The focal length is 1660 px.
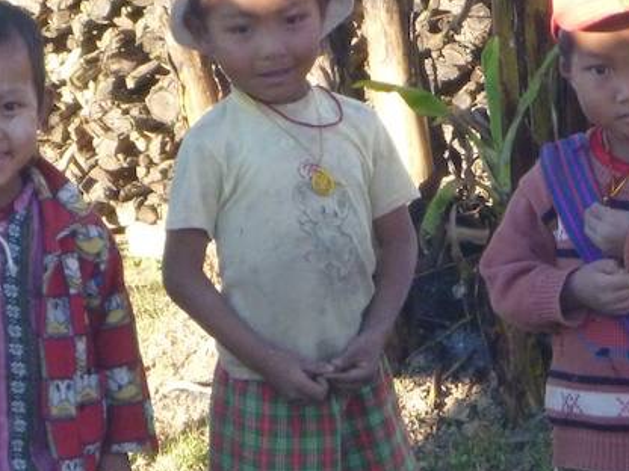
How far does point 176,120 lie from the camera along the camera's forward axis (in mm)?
7010

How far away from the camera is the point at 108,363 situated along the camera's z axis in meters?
2.72

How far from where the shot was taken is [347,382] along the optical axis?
111 inches

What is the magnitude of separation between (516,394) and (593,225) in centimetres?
209

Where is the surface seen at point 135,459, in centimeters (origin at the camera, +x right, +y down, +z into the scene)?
(-54, 68, 502)

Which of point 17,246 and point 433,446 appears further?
point 433,446

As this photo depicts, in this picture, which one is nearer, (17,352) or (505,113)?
(17,352)

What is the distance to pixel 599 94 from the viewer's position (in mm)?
2643

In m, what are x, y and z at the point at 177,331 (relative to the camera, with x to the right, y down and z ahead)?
(-0.49, 0.34, 5.88)

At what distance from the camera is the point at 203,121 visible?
285 cm

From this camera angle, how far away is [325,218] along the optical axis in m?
2.84

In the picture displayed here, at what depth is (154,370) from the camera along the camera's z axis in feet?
18.6

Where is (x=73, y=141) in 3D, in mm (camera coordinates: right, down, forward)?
(-1089, -427, 7490)

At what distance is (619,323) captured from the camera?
2661 mm

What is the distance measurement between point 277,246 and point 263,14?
0.39 meters

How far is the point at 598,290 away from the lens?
2586 millimetres

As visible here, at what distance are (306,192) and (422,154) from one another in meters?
1.94

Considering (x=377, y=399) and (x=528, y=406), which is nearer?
(x=377, y=399)

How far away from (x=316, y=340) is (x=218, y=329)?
0.57 feet

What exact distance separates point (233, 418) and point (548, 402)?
0.55m

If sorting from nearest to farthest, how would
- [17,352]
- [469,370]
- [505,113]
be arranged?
[17,352] → [505,113] → [469,370]

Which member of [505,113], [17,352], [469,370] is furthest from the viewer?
[469,370]

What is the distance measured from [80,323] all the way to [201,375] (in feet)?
9.49
